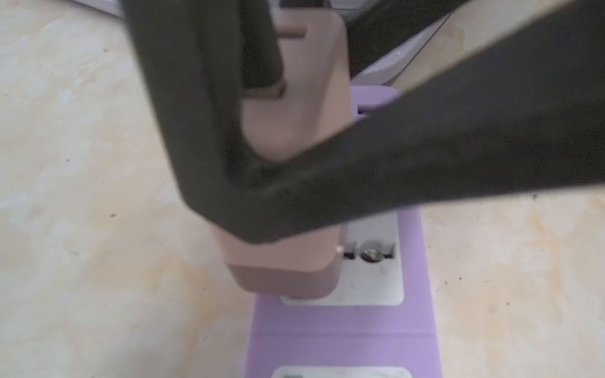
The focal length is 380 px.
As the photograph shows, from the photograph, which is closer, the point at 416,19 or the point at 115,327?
the point at 416,19

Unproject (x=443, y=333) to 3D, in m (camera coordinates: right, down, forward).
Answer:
(0.046, 0.044, 0.117)

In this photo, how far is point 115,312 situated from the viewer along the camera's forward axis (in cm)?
13.0

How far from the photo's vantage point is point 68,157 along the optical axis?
18.3 cm

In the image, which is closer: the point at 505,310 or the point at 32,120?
the point at 505,310

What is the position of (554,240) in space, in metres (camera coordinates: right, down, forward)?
(0.095, 0.018, 0.136)

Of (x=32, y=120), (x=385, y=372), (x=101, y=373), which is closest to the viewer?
(x=385, y=372)

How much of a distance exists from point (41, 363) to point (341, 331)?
0.101m

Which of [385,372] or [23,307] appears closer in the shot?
[385,372]

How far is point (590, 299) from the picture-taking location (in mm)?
121

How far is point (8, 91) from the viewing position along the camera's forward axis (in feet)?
0.721

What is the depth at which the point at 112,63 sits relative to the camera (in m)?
0.232

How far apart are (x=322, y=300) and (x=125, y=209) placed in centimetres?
10.6

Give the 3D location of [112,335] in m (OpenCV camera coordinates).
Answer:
(-0.062, 0.046, 0.124)

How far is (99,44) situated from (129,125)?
82 mm

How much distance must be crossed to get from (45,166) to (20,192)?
15 millimetres

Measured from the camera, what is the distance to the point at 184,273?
0.138m

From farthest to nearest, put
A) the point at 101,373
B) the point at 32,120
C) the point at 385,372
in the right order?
the point at 32,120, the point at 101,373, the point at 385,372

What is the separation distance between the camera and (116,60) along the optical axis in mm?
233

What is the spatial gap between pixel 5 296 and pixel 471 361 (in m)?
0.160

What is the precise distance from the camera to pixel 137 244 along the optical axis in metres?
0.148

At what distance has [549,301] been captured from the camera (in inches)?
4.77
